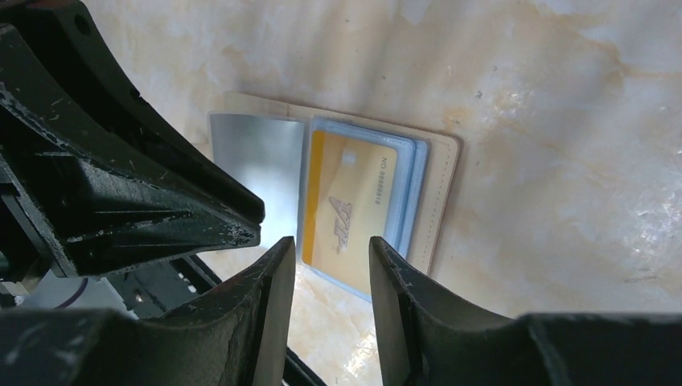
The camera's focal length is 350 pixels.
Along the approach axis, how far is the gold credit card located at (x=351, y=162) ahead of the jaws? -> Roughly 53 millimetres.
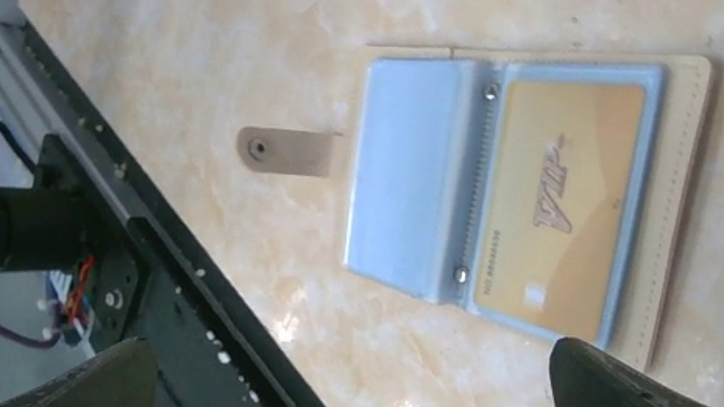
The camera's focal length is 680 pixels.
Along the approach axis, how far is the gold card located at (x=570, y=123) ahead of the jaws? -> Roughly 103 millimetres.
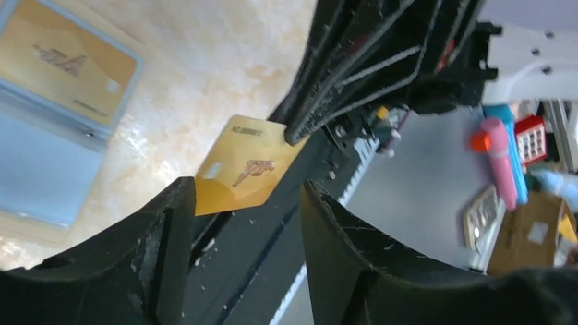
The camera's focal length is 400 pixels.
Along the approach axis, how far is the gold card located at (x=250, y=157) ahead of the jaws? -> Roughly 34 millimetres.
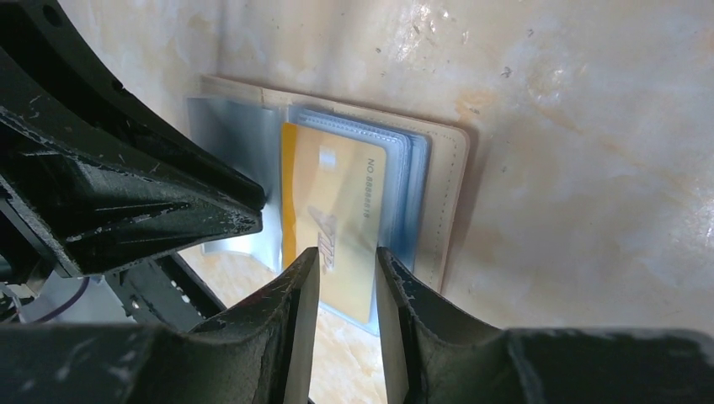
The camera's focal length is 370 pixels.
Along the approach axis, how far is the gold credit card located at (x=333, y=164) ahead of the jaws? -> Roughly 27 millimetres.
